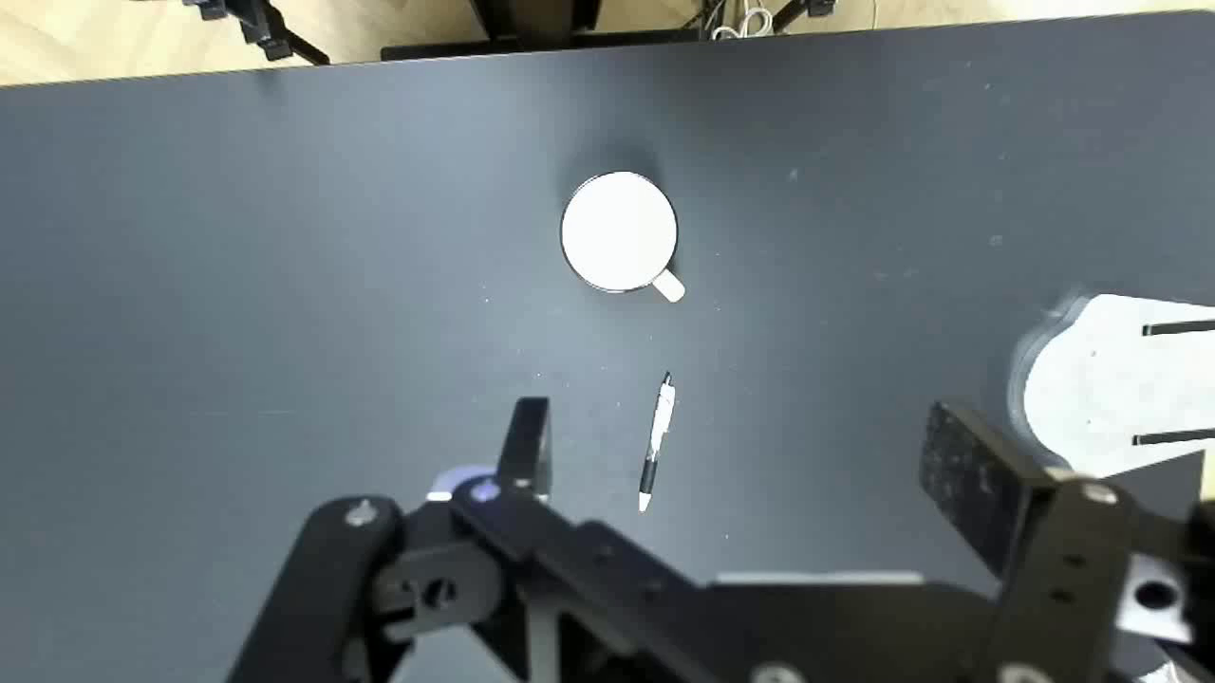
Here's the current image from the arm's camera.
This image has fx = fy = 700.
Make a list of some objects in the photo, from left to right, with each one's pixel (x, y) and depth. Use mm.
1. white mug: [619, 231], 590 mm
2. white pen: [665, 399], 674 mm
3. white plastic object: [1100, 383], 687 mm

